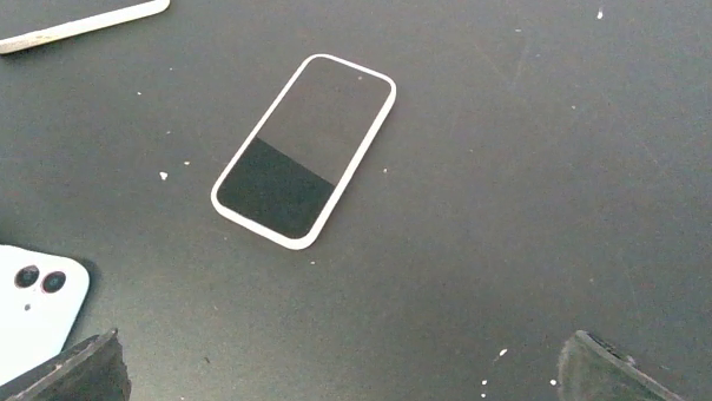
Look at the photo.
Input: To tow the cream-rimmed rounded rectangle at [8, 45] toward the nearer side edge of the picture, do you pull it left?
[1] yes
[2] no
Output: 1
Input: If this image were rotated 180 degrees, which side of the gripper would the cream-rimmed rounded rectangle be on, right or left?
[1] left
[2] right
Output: 2
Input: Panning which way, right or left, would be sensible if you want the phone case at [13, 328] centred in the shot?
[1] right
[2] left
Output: 2
